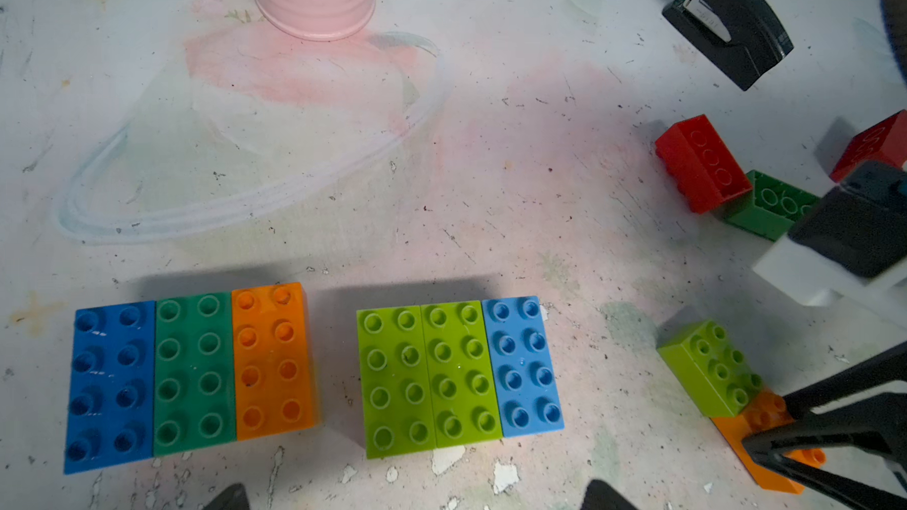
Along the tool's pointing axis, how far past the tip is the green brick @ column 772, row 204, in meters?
It's 0.182 meters.
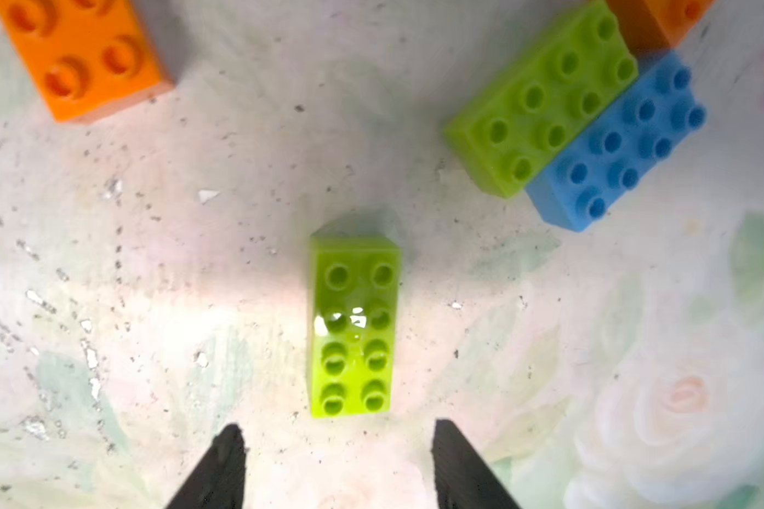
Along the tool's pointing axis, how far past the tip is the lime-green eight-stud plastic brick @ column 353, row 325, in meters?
It's 0.042 meters.
